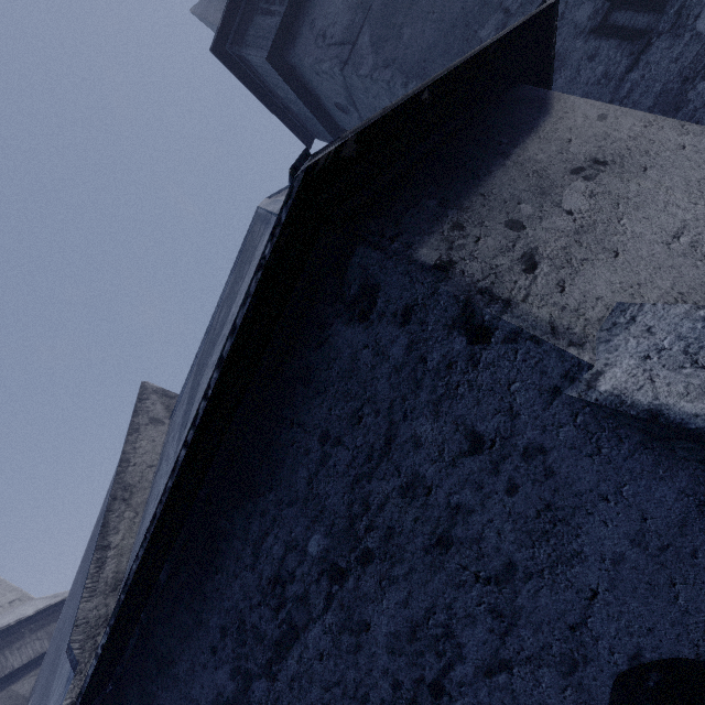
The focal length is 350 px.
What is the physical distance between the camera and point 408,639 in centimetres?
261

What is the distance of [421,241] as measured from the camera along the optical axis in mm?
2777

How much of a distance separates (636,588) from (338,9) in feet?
35.7

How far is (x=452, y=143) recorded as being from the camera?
3.54 meters

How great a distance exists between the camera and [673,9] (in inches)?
207

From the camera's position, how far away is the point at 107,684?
4.24 m

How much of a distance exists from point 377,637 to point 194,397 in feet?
14.0

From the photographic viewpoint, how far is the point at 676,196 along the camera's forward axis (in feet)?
9.50

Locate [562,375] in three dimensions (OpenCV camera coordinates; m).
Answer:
(1.29, 0.14, 2.17)

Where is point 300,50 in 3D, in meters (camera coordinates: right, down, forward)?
(-1.23, -7.11, 8.29)

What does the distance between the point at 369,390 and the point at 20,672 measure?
19.6 meters

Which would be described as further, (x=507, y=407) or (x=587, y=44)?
(x=587, y=44)

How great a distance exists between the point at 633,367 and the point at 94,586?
703cm

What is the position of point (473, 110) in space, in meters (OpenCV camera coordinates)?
(1.29, -2.59, 3.78)

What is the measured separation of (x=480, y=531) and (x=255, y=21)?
11.4 metres

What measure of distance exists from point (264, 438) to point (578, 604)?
2.54 meters

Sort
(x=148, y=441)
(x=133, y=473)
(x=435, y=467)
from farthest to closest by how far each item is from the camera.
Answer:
(x=148, y=441)
(x=133, y=473)
(x=435, y=467)

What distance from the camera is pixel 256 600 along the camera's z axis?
129 inches

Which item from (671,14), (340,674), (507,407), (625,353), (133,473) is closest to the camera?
(625,353)

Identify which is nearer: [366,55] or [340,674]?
[340,674]

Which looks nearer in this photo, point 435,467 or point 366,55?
point 435,467

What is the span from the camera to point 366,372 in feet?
9.08

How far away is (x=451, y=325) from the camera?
8.12 feet
